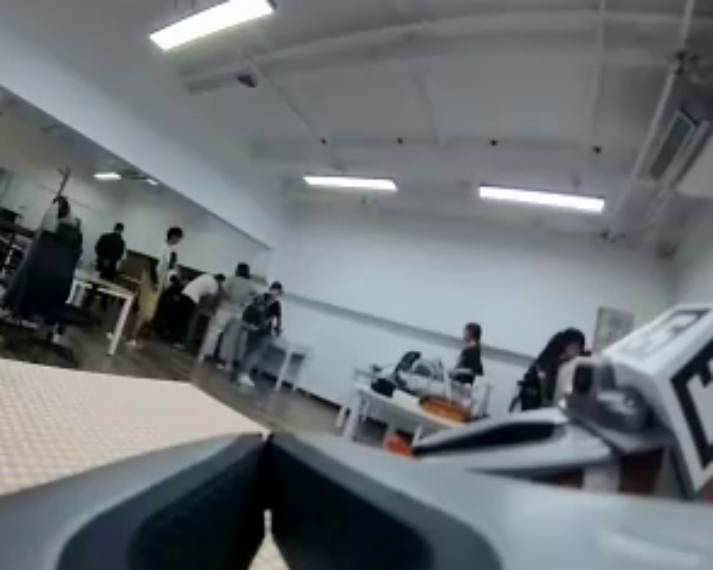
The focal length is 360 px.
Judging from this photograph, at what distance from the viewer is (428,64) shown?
2900 mm

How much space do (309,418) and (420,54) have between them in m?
3.750

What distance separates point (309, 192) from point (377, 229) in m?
1.231

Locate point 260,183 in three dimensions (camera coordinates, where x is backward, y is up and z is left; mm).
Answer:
(-5320, 1567, 1422)

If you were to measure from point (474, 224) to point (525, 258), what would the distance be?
0.799 m

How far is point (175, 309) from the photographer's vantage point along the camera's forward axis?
16.294ft

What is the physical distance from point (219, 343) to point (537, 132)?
4.742 meters

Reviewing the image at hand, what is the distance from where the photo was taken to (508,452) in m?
0.191

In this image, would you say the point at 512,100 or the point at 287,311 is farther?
the point at 287,311

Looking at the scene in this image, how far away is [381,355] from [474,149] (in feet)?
9.229

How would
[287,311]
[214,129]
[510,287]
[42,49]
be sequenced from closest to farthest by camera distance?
[42,49]
[214,129]
[510,287]
[287,311]

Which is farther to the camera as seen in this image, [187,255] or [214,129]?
[187,255]

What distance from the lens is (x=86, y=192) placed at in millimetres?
4394

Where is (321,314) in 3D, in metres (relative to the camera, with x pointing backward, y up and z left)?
(-5.415, -0.432, 0.503)

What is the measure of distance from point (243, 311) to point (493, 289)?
3215mm

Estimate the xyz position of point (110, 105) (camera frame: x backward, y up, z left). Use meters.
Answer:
(-2.897, 1.858, 2.438)

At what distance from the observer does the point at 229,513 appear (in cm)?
8.2

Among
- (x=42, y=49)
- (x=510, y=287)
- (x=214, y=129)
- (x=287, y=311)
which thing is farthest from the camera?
(x=287, y=311)

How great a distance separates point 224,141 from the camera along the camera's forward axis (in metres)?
4.471

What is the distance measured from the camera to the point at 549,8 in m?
2.242

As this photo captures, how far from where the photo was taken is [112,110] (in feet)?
9.632

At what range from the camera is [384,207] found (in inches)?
214.12
